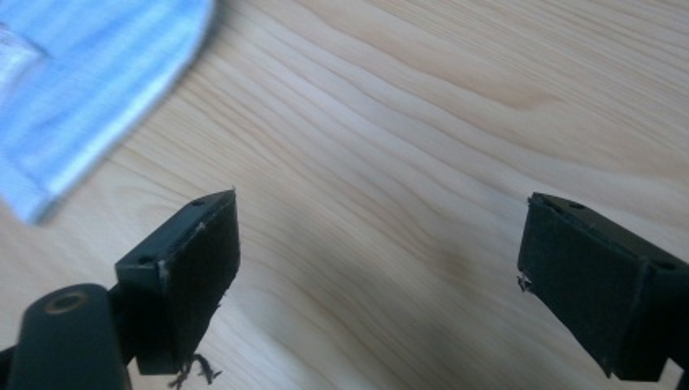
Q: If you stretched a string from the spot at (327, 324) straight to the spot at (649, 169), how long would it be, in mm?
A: About 130 millimetres.
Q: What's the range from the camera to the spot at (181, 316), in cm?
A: About 6.8 centimetres.
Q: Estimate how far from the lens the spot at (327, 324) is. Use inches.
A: About 4.9 inches.
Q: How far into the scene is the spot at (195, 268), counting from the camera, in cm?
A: About 7.3 centimetres.
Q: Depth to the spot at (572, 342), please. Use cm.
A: About 11.5 centimetres.
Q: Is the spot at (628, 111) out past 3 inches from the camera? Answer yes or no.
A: Yes.
